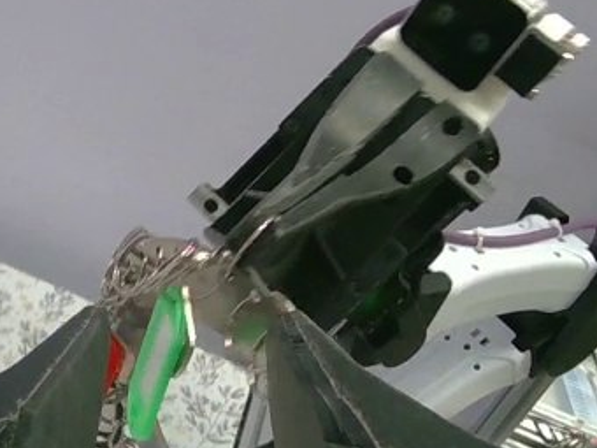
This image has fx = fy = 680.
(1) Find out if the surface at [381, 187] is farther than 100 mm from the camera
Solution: yep
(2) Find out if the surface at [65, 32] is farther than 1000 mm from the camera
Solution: nope
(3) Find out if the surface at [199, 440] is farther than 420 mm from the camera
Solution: yep
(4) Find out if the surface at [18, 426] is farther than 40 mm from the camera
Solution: yep
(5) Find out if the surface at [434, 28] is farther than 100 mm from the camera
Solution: yep
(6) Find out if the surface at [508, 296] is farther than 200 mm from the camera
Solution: yep
